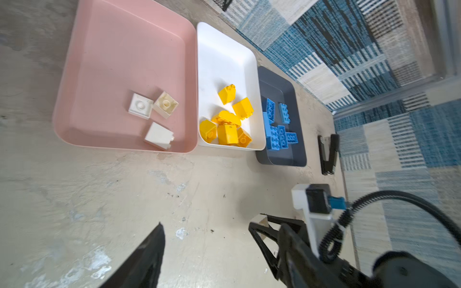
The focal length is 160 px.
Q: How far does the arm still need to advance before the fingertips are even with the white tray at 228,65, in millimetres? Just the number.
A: 419
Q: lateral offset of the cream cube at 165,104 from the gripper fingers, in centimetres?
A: left by 9.6
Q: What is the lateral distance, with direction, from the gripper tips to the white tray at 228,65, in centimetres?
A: right by 2.5
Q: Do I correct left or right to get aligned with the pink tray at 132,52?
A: left
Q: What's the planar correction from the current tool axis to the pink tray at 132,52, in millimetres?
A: left by 159, up by 88
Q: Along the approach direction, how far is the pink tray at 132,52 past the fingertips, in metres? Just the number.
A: 0.272
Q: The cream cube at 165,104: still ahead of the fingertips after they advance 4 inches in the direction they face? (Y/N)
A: Y.
